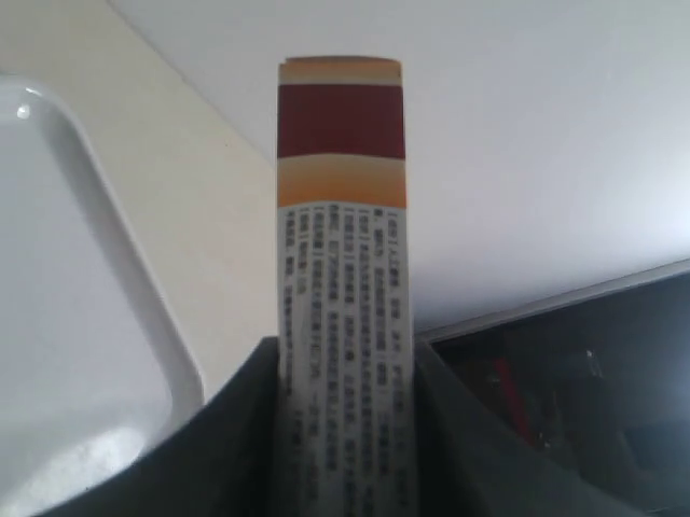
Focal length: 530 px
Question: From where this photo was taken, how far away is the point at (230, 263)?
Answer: 39.6 cm

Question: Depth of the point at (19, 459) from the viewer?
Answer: 19.1 cm

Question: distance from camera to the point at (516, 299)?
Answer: 118.7 cm

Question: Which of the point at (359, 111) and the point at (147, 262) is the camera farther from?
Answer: the point at (147, 262)

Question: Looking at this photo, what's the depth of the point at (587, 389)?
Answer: 185.6 cm

